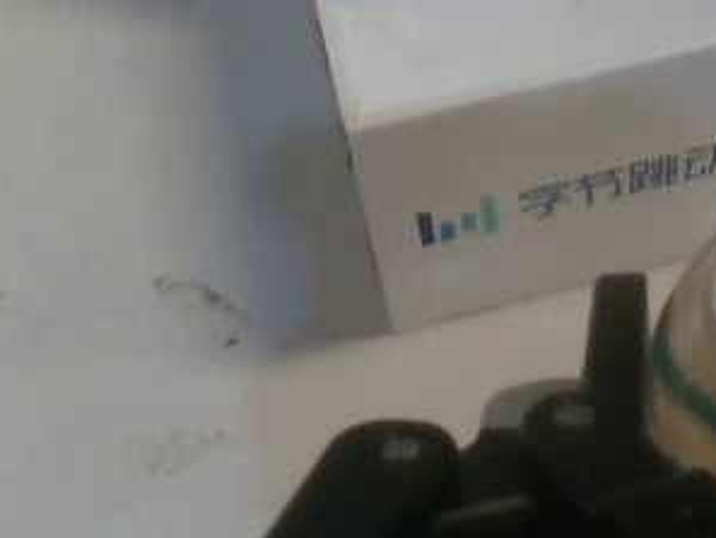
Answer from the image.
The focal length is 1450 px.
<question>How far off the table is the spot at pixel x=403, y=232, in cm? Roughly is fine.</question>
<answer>Approx. 4cm.</answer>
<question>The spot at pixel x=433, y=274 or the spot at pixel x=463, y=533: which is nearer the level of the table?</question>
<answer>The spot at pixel x=433, y=274.</answer>
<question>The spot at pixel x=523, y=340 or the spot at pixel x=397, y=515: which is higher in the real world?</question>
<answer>The spot at pixel x=397, y=515.</answer>
